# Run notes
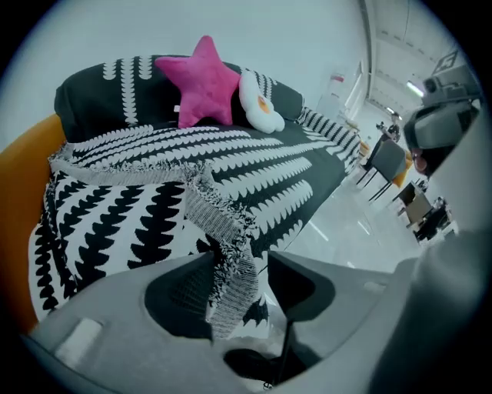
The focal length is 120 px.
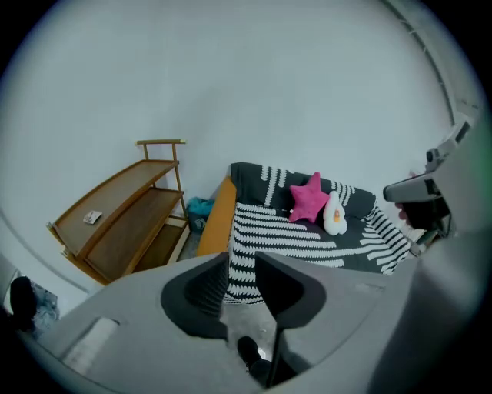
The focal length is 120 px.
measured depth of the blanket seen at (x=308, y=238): 66.7 cm
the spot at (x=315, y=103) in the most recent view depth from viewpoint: 56.8 cm
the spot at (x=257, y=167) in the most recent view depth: 80.2 cm
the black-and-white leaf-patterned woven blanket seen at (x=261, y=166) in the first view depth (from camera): 26.0 cm
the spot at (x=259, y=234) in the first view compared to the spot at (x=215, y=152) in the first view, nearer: The spot at (x=259, y=234) in the first view
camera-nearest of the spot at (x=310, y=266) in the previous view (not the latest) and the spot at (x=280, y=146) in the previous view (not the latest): The spot at (x=310, y=266) in the previous view (not the latest)
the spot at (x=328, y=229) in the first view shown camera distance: 91.2 cm
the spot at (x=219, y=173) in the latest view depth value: 85.6 cm
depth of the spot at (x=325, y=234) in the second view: 72.1 cm
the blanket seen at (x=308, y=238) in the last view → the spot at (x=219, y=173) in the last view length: 76.8 cm
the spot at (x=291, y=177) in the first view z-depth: 26.9 cm
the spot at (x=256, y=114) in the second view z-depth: 63.7 cm
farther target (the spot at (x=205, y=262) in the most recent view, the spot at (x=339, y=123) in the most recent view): The spot at (x=339, y=123) in the most recent view
